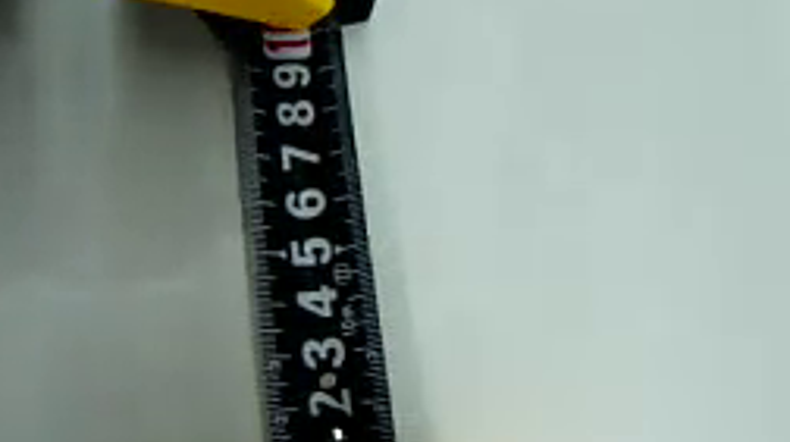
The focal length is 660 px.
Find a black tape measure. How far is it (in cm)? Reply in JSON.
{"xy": [330, 434], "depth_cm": 11.3}
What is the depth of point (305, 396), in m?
0.116
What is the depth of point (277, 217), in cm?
12.8
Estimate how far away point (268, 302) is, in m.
0.123
